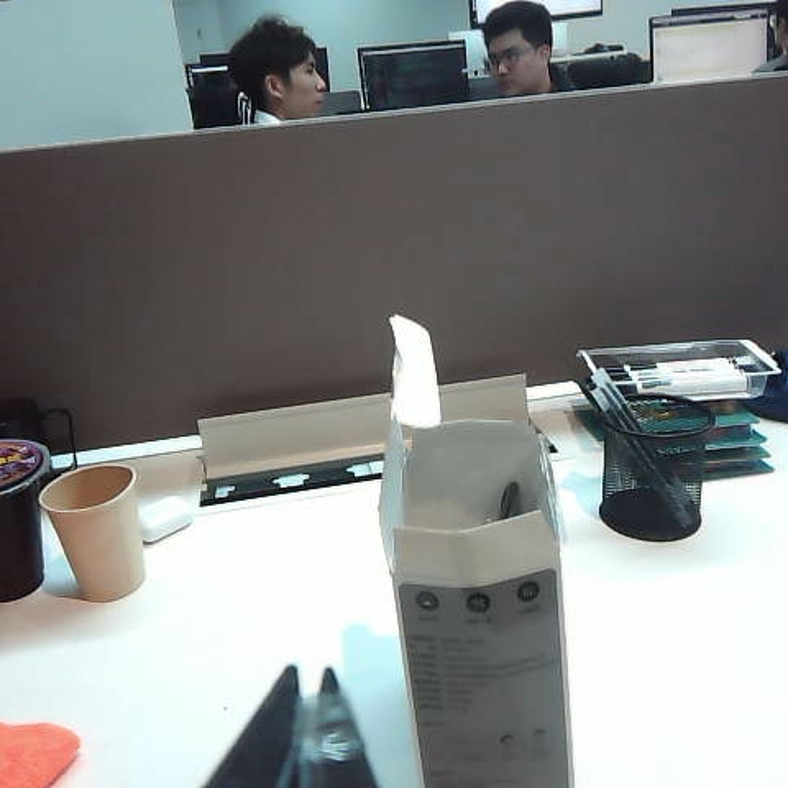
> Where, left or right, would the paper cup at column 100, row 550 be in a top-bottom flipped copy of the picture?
left
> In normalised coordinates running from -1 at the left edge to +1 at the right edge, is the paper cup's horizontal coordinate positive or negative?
negative
